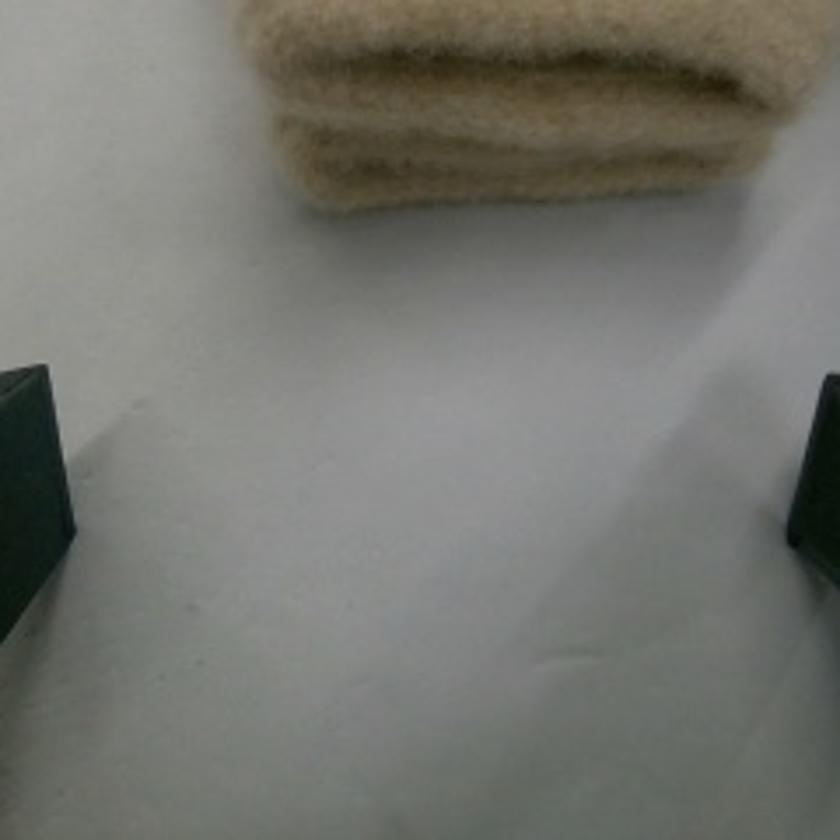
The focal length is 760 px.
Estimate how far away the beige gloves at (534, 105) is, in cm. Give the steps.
True size ≈ 6.5 cm
Opposite edges: (274, 105), (796, 105)
Apparent size = 796 - 274 = 522 px
Distance = focal length · true size / apparent size = 760 · 6.5 / 522 = 9.5 cm
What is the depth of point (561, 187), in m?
0.11
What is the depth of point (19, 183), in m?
0.12
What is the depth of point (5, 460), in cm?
7.4
